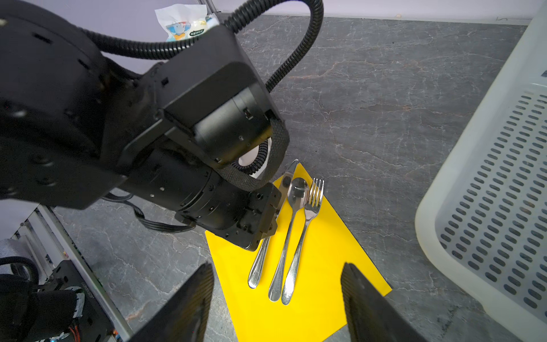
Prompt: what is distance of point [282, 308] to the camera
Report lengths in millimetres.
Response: 254

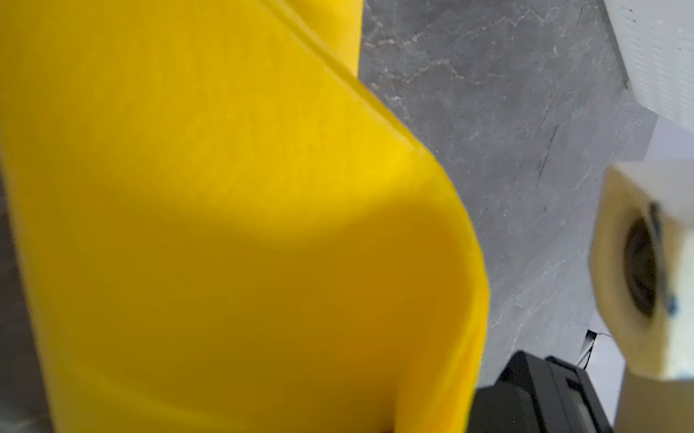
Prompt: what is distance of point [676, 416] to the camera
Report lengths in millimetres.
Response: 91

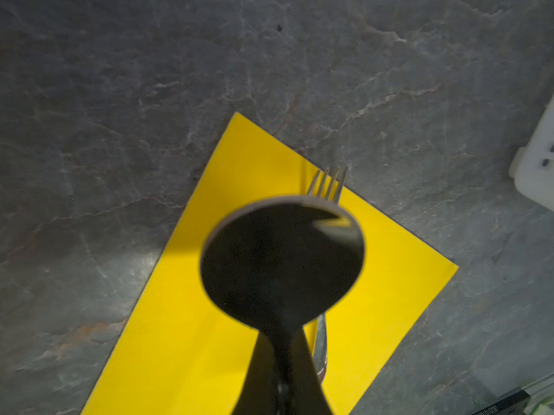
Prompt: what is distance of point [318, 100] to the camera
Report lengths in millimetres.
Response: 110

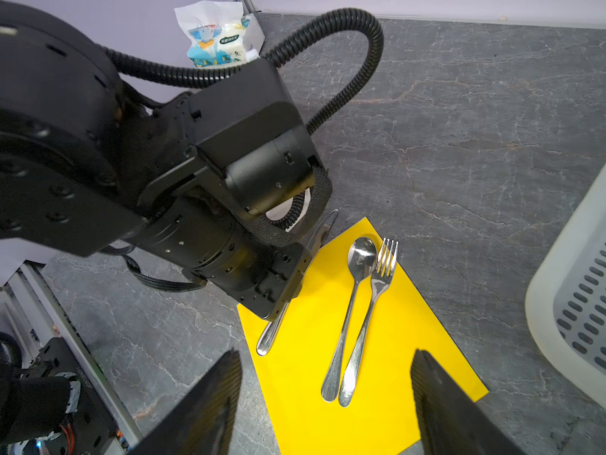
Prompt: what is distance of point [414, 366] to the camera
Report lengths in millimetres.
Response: 86

